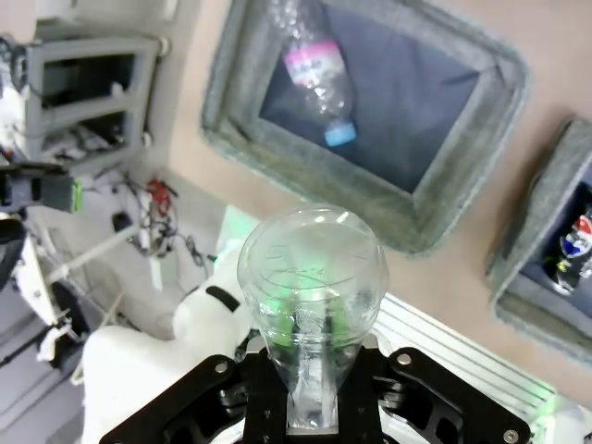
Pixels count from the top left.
The scene depth at the point at [166, 418] is 8.0 centimeters.
The 3D distance between the bottle located at [315, 69] and the cup located at [312, 277] comes to 26.2 centimeters.
The photo places the point at [298, 20] at a depth of 28.9 centimeters.
The 3D distance between the point at [94, 243] and the point at [298, 20] comes to 265.1 centimeters.
Between the cup located at [312, 277] and the bottle located at [315, 69], the greater distance from the camera belongs to the bottle.
Looking through the camera, the point at [419, 338] is about 61.2 centimeters away.
